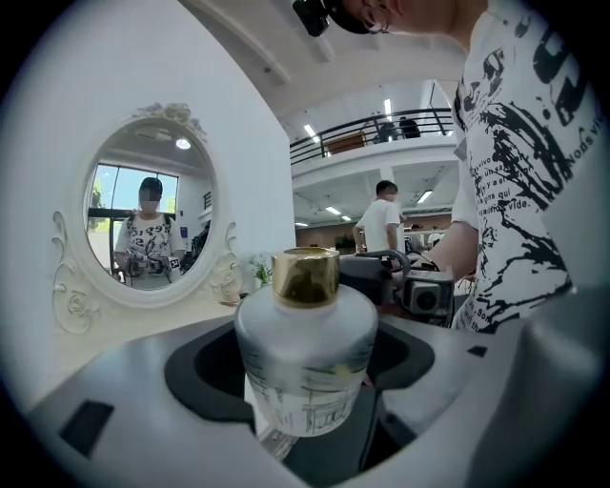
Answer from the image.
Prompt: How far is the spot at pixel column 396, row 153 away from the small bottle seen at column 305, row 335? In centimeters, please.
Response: ~323.3 cm

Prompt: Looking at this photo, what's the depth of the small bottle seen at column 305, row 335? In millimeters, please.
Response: ~66 mm

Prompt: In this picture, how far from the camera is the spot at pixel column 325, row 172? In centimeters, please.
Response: ~286.2 cm

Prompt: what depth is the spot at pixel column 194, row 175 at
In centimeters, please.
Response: ~45.9 cm

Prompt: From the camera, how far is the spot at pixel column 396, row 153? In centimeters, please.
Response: ~219.7 cm

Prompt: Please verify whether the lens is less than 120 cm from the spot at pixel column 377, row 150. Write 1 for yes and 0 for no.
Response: 0

